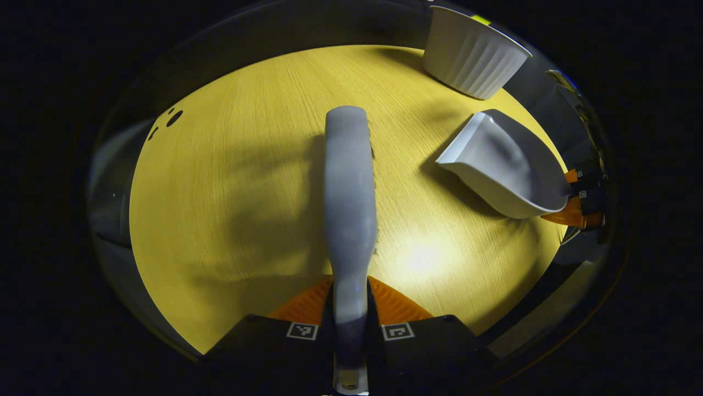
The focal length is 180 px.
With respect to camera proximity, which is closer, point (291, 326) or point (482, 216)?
point (291, 326)

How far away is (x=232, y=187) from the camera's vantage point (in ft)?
0.51

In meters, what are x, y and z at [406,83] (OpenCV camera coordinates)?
(0.088, -0.212, 0.212)

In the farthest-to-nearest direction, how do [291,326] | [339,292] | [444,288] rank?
[444,288], [339,292], [291,326]

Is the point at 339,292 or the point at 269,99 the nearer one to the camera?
the point at 339,292

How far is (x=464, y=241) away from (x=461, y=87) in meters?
0.31

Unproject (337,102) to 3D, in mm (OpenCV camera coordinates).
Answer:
(-17, -141, 189)

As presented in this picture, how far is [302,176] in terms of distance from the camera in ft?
0.52

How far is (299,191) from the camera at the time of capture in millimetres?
155

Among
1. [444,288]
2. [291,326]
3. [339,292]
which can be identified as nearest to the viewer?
[291,326]

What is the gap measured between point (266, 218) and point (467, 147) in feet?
0.82

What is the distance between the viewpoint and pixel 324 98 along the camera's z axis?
0.19 meters

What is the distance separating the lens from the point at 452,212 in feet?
0.53

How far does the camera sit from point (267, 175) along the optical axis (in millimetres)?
159

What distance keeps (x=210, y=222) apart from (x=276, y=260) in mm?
90

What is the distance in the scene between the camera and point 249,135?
0.17 meters

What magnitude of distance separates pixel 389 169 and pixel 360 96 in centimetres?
12.6

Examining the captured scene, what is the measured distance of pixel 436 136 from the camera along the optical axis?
0.19 metres

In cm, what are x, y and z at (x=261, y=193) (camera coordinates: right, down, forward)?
(-8.6, -0.8, 15.4)

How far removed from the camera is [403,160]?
0.563ft

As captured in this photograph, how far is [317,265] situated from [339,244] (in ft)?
0.17

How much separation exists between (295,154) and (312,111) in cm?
7.1

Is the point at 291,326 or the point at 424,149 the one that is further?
the point at 424,149
